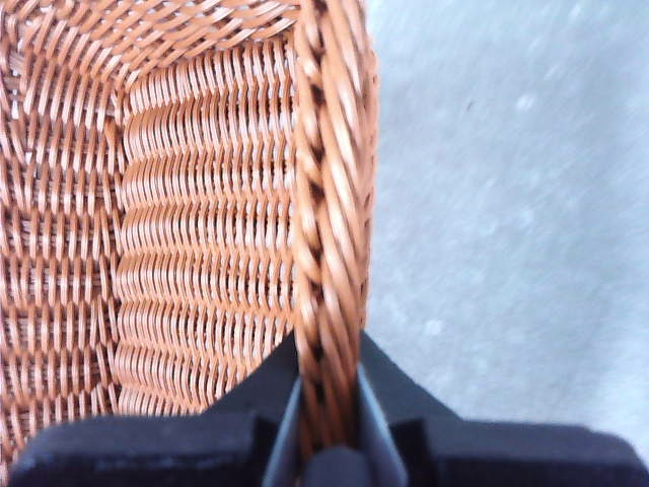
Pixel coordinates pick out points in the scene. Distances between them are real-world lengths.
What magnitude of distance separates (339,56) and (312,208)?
3.0 cm

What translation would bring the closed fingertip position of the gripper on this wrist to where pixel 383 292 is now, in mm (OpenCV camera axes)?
(39, 12, 212)

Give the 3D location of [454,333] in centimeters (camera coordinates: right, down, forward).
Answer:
(8.6, 6.4, 32.3)

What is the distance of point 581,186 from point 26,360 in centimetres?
34.8

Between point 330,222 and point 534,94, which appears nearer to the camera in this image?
point 330,222

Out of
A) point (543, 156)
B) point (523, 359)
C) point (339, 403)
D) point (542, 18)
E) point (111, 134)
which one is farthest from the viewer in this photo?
point (542, 18)

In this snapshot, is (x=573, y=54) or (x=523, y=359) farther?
(x=573, y=54)

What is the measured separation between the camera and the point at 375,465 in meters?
0.086

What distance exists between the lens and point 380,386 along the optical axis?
9.1cm

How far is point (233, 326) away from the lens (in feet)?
0.618

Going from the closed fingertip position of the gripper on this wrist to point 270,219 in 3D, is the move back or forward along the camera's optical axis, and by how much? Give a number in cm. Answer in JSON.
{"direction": "forward", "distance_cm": 4.9}

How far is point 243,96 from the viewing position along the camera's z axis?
0.191 m

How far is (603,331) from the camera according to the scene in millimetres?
296

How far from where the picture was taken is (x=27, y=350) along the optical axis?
211 millimetres

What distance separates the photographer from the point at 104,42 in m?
0.209

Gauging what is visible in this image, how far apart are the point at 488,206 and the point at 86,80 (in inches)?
10.49

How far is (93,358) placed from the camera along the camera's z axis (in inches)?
9.06

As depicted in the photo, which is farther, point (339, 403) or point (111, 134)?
point (111, 134)

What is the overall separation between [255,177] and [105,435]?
0.142m

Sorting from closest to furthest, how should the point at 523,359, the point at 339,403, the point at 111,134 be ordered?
the point at 339,403, the point at 111,134, the point at 523,359

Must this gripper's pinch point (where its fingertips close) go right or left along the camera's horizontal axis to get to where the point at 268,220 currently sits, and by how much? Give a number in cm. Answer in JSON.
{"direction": "left", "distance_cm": 2.6}

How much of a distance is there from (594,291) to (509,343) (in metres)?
0.065

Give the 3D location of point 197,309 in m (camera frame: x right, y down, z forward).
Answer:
(-0.059, 0.030, 0.201)

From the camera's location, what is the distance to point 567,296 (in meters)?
0.308

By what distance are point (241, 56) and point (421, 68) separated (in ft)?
0.766

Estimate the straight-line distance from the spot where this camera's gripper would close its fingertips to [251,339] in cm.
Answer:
6.0

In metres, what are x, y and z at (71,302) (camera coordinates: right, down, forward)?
(-0.127, 0.030, 0.223)
